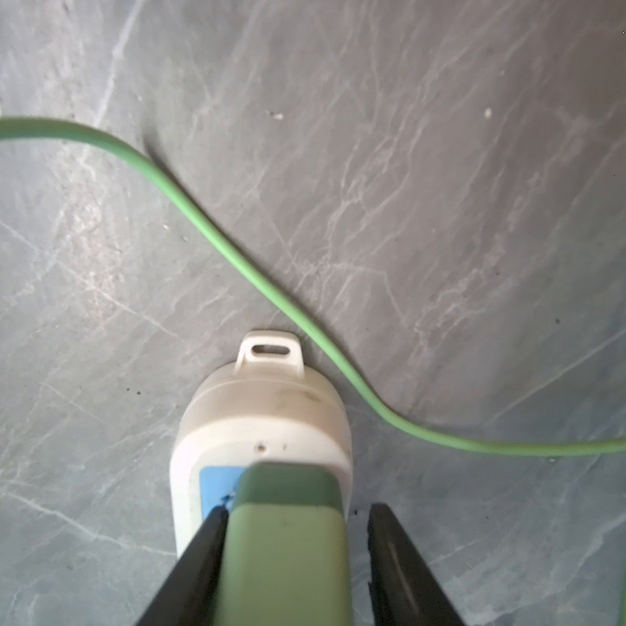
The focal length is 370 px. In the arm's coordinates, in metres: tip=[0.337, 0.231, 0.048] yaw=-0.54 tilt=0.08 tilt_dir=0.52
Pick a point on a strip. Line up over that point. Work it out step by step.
Strip: pixel (259, 415)
Going straight down, the gripper lands at: (300, 428)
Error right in the picture ~ -0.011 m
Error up in the picture ~ 0.026 m
Picture right, in the arm's axes = (cos(yaw), sin(yaw)) = (cos(-0.54), sin(-0.54)) = (0.858, -0.514)
Picture up, in the arm's axes = (-sin(yaw), cos(yaw)) = (0.514, 0.858)
Move = error right * picture right + error up * picture up = -0.011 * (0.858, -0.514) + 0.026 * (0.514, 0.858) = (0.004, 0.028) m
Goal = tip + move = (0.337, 0.231) + (0.004, 0.028) = (0.341, 0.259) m
Distance to move = sqrt(0.004**2 + 0.028**2) = 0.028 m
Lined up before moving (within 0.02 m)? 0.028 >= 0.02, so no
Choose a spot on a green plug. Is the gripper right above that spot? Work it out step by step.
Green plug: pixel (284, 562)
Going straight down, the gripper lands at: (300, 428)
Error right in the picture ~ -0.004 m
Error up in the picture ~ 0.013 m, after correcting for the viewing angle (in raw pixels, the point is below the landing spot)
Picture right, in the arm's axes = (cos(yaw), sin(yaw)) = (cos(-0.54), sin(-0.54)) = (0.858, -0.514)
Picture up, in the arm's axes = (-sin(yaw), cos(yaw)) = (0.514, 0.858)
Move = error right * picture right + error up * picture up = -0.004 * (0.858, -0.514) + 0.013 * (0.514, 0.858) = (0.003, 0.013) m
Goal = tip + move = (0.337, 0.231) + (0.003, 0.013) = (0.340, 0.244) m
Distance to move = sqrt(0.003**2 + 0.013**2) = 0.013 m
Lined up (within 0.02 m)? 0.013 < 0.02, so yes
